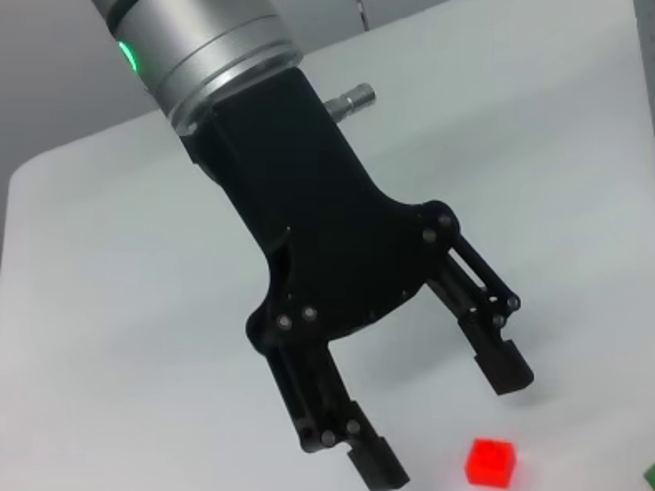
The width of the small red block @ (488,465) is 2 cm.
